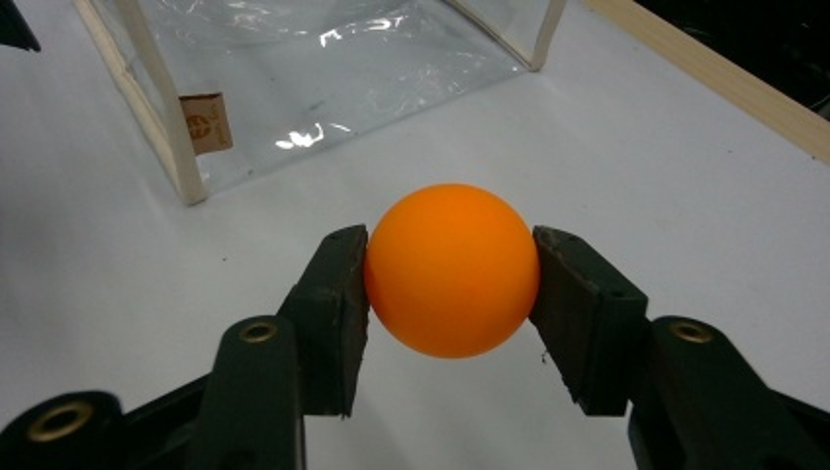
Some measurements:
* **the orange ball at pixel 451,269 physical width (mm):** 33
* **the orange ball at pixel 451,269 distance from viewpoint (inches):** 2.8
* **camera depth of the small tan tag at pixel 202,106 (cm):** 17.8
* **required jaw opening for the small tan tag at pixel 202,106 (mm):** 16
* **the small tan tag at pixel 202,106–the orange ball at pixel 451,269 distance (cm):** 15.6
